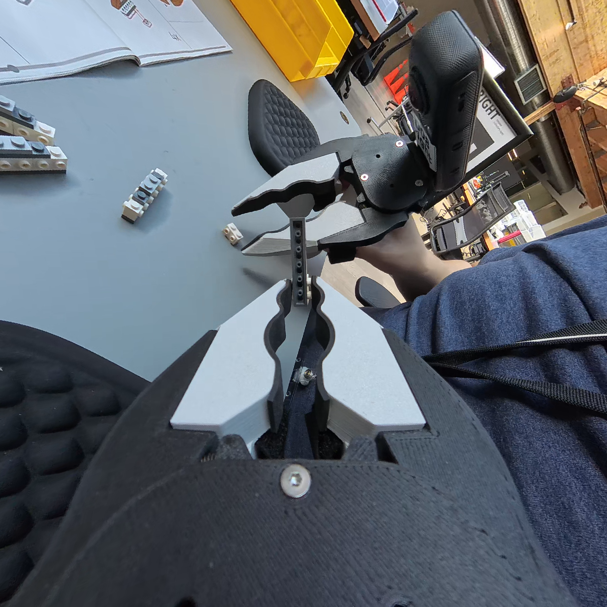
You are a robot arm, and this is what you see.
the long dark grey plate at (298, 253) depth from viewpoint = 13.4 centimetres
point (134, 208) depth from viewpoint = 16.9 centimetres
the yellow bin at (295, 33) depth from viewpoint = 41.5 centimetres
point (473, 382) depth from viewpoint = 19.6 centimetres
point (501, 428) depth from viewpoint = 16.8 centimetres
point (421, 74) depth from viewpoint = 14.0 centimetres
